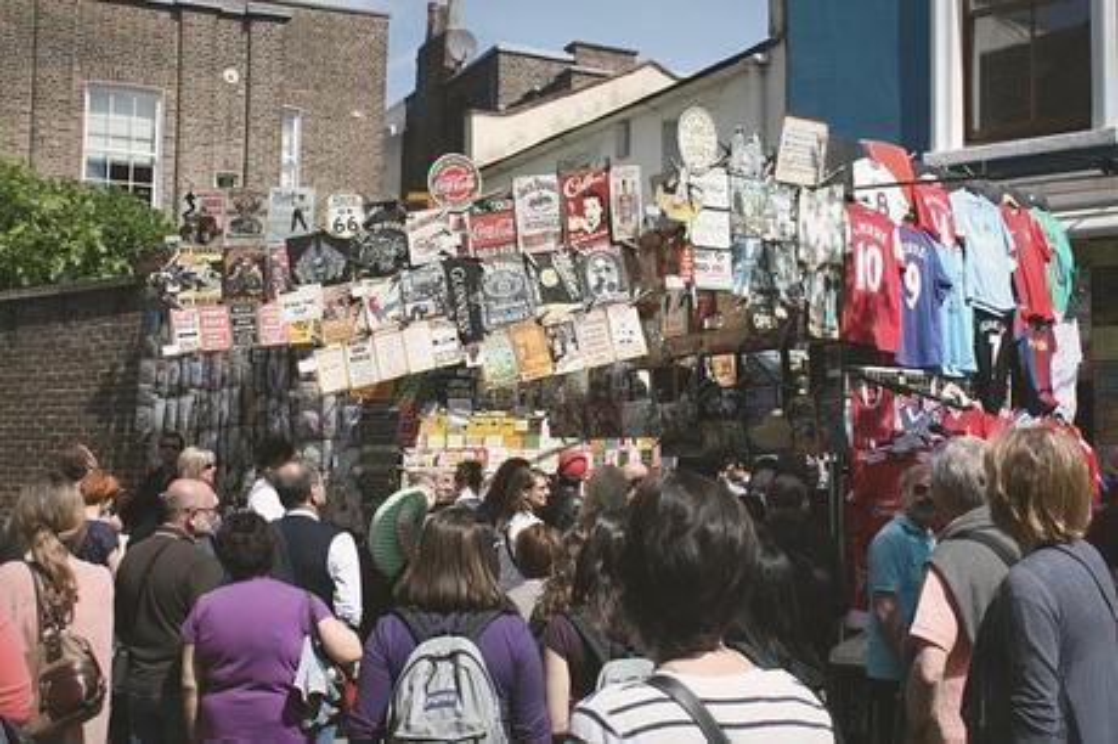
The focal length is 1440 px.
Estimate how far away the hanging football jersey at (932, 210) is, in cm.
871.1
